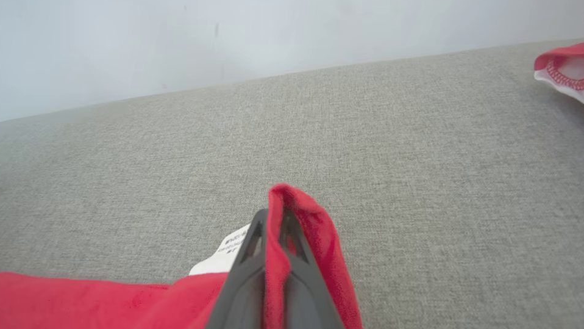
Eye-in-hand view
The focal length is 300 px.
So how far away from us is the pale wall at 199,28 in this picture? Answer in a sentence.
=> The camera is separated from the pale wall at 199,28 by 43.3 centimetres.
Could you work out the distance between point 130,74 and point 314,123? Answer in a sentence.
=> Point 314,123 lies at a distance from point 130,74 of about 40.4 centimetres.
is point 557,119 more distant from the lens than point 130,74
=> Nope.
which of point 314,123 and point 32,61 does the camera see from farther away
Answer in a sentence.
=> Comparing point 314,123 with point 32,61, the object at greater depth is point 32,61.
What depth would a depth sensor at the camera report for point 11,218? Answer in a sentence.
=> The range from the camera to point 11,218 is 19.0 centimetres.
